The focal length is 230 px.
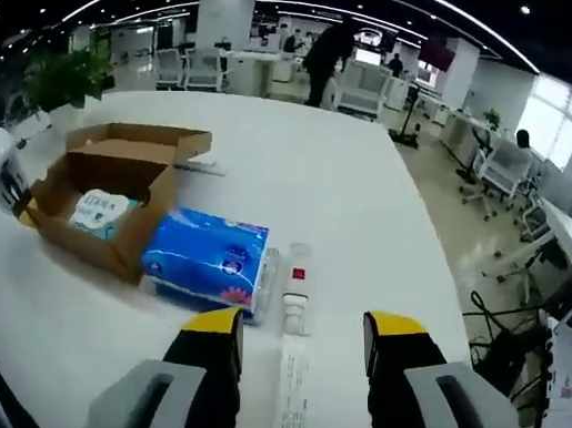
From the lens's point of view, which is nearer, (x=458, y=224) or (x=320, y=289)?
(x=320, y=289)

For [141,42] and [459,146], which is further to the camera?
[141,42]

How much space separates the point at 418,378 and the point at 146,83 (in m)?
4.927

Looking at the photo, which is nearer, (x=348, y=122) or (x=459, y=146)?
(x=348, y=122)

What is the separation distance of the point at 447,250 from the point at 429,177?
3.961 feet

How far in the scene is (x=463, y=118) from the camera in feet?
8.285

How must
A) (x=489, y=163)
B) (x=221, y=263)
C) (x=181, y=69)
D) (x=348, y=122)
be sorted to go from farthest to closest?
(x=181, y=69), (x=489, y=163), (x=348, y=122), (x=221, y=263)

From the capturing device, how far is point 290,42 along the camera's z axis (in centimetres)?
436.9

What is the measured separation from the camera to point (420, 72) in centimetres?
247.0

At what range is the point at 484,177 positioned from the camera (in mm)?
1816

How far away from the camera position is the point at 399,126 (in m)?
3.338

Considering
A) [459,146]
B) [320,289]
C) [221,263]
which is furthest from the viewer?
[459,146]

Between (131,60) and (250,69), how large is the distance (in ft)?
13.648

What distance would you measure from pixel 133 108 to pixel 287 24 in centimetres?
516.3

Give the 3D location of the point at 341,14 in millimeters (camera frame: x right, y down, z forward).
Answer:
(1199, -4512, 3773)

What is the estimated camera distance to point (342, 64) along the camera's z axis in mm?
2336

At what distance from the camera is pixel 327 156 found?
1.926 ft

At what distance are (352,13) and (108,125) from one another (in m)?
5.727

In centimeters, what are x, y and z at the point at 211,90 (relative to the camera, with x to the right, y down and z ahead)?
(-94.1, -152.8, 252.6)

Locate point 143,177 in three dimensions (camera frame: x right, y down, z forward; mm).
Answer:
(-226, -56, 321)

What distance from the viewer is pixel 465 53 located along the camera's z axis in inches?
118.01

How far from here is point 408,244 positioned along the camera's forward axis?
38.7cm

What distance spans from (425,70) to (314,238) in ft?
11.463
